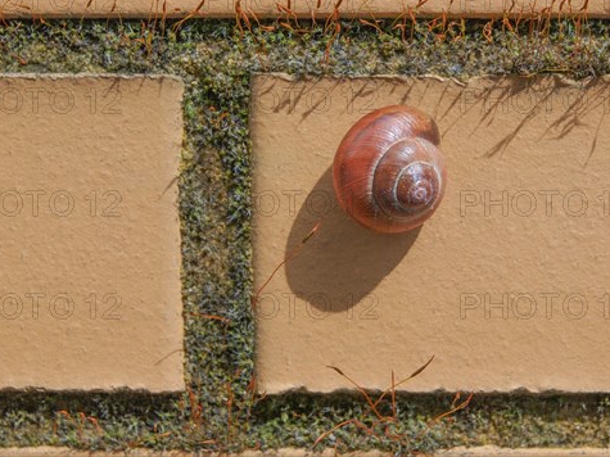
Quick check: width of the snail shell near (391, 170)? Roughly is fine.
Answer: 1 inch
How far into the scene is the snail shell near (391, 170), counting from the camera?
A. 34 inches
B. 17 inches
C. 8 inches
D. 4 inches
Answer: C. 8 inches
